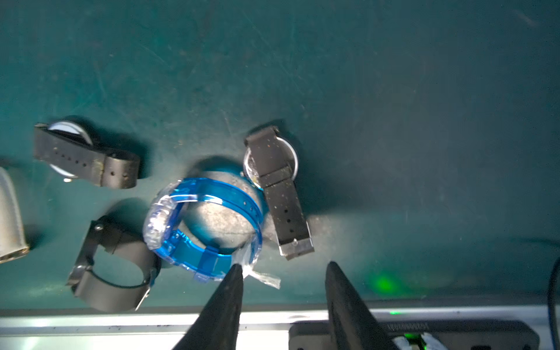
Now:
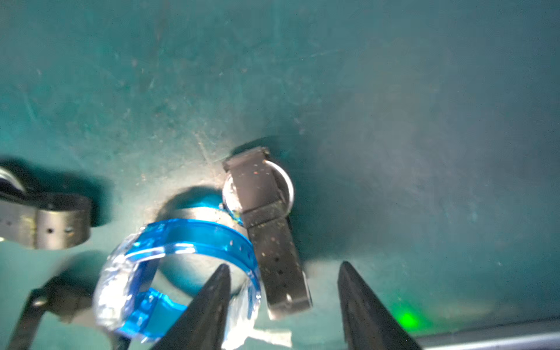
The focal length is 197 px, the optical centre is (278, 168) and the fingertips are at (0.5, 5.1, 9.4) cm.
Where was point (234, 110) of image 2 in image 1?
[255, 95]
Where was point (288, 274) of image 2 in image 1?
[295, 222]
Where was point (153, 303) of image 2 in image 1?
[178, 239]
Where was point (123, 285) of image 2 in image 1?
[165, 217]
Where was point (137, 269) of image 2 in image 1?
[175, 209]
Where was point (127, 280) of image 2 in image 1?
[168, 214]
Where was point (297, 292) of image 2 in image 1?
[301, 236]
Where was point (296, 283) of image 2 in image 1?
[301, 229]
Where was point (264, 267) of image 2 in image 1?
[276, 217]
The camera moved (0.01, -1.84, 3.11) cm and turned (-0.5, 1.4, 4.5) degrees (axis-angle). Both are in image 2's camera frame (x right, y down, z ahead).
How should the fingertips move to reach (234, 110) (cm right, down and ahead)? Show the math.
Match in image 1: (255, 95)
Lens distortion: small, but non-square pixels can throw off triangulation
Depth ≈ 11.0 cm
Right of the camera ≈ -2.4 cm
Down from the camera ≈ -3.0 cm
From the fingertips = (right, down, depth) - fingertips = (-2.4, -3.0, 11.0) - (0.5, 5.1, 9.4) = (-2.9, -8.1, 1.6) cm
Between the fingers? no
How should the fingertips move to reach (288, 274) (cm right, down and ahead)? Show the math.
Match in image 1: (295, 222)
Lens distortion: small
Corrected for the turn = (295, 222) rotated by (0.5, -1.4, -4.5) degrees = (294, 219)
Disparity in y = 219 - 274 = -55 px
Pixels from centre = 219 - 168 = 51 px
Depth = (focal length * move down - pixels from centre * move ahead) / disparity = (197 * (-1.84) - 51 * 3.11) / (-55) = (-362.48 - 158.61) / (-55) = -521.09 / (-55) = 9.5 cm
Right of the camera ≈ 0.5 cm
Down from the camera ≈ 4.8 cm
From the fingertips = (right, down, depth) - fingertips = (0.5, 4.8, 9.5) - (0.5, 5.1, 9.4) = (0.0, -0.3, 0.1) cm
Between the fingers? yes
